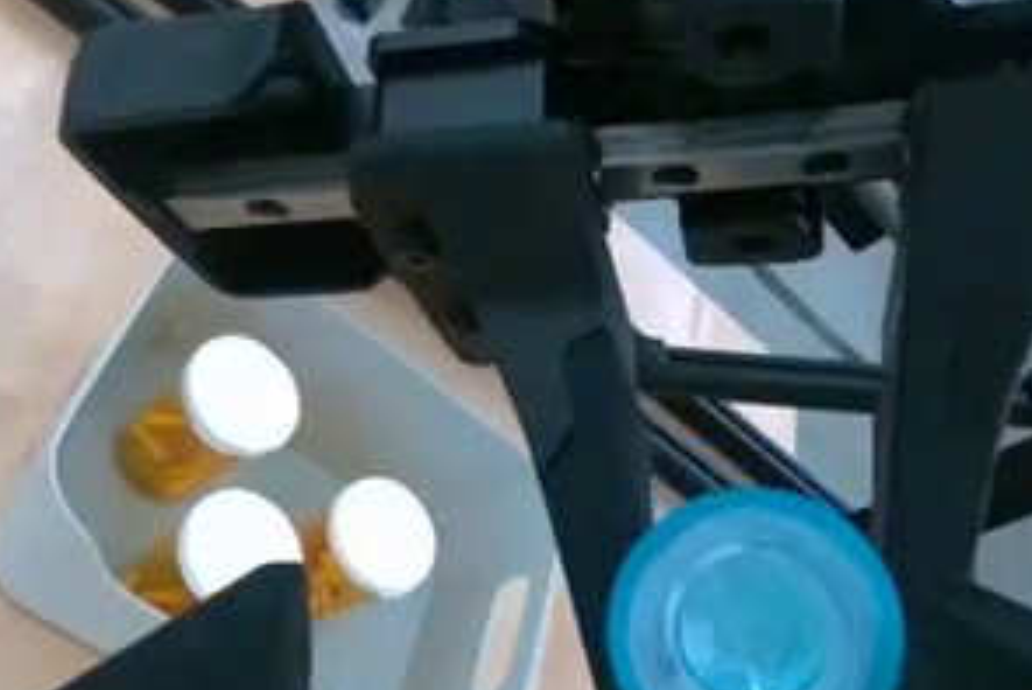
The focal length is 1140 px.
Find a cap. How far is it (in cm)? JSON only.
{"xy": [757, 607], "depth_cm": 10.4}
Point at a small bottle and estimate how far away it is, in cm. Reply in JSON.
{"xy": [222, 422], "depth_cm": 39.6}
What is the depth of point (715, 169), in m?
0.16
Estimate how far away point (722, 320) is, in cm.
77.9
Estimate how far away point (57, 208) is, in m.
0.47
